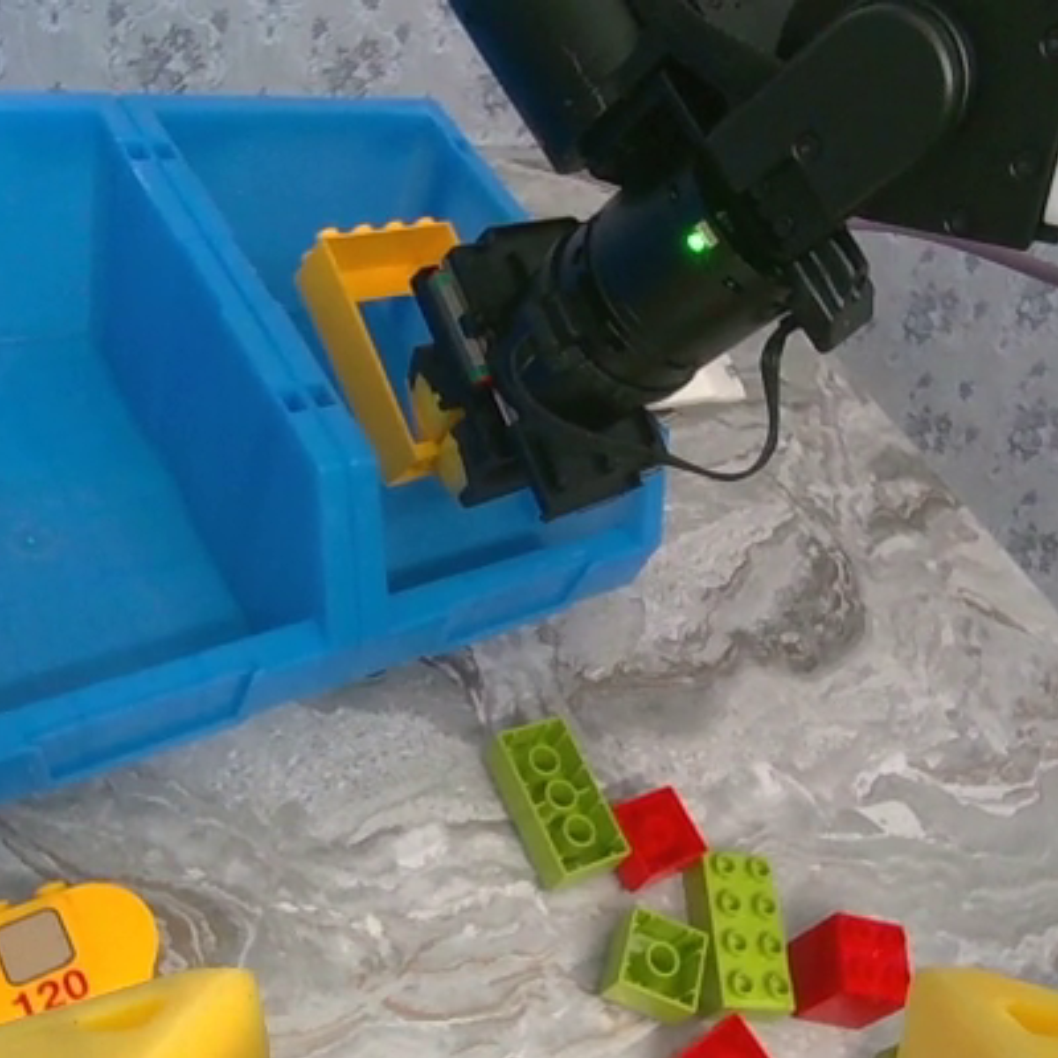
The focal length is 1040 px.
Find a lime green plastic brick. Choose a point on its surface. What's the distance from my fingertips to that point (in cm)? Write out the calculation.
Where the fingertips would meet: at (582, 1026), depth ≈ 9.3 cm
Lime green plastic brick: at (559, 808), depth ≈ 40.7 cm
Forward = object depth − fingertip depth = 40.7 − 9.3 = 31.4 cm
Right of the fingertips ≈ -0.5 cm
Down from the fingertips ≈ 3.2 cm
Straight-line distance = √(forward² + right² + down²) = √(31.4² + (-0.5)² + 3.2²) = 31.6 cm
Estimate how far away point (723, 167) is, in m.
0.243
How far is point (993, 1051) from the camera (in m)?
0.074
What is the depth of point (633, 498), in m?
0.449
